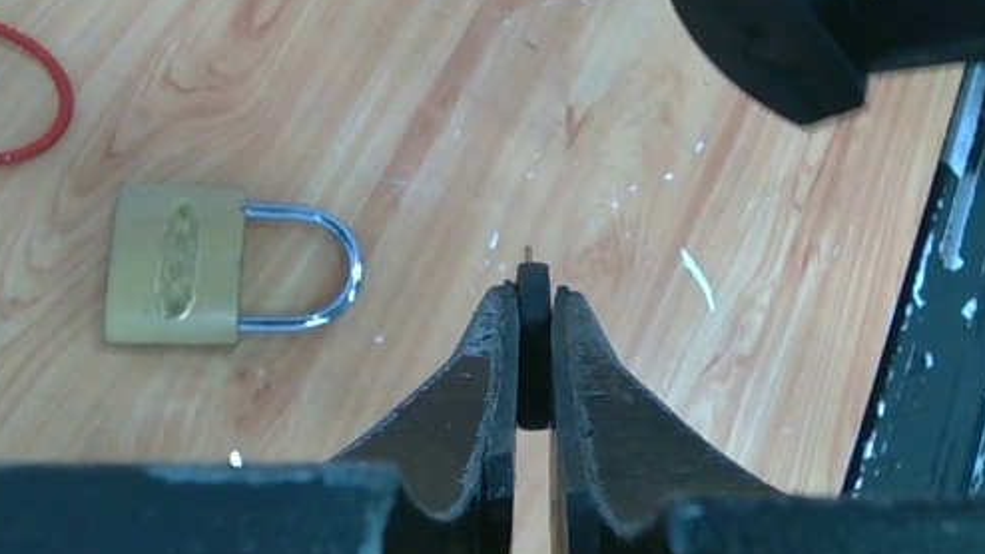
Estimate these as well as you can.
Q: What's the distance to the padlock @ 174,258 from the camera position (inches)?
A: 14 inches
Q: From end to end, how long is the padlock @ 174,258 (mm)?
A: 99 millimetres
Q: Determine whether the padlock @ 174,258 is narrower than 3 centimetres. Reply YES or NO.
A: NO
